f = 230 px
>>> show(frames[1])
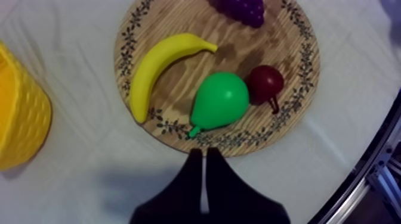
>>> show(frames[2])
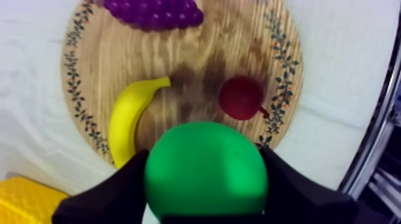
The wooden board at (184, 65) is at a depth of 29.1 centimeters.
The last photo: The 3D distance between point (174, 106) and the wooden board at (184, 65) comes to 5.6 centimeters.
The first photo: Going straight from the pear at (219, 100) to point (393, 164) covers 34.7 centimeters.
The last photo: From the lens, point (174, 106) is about 30.7 centimeters away.
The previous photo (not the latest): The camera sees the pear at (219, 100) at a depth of 28.9 centimeters.
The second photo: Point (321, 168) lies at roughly 31.3 centimeters from the camera.
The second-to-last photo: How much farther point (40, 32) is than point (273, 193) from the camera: 6.8 centimeters.
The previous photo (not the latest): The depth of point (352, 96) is 33.4 centimeters.
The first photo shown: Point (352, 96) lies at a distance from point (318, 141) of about 10.6 centimeters.
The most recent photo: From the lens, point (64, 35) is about 29.2 centimeters away.
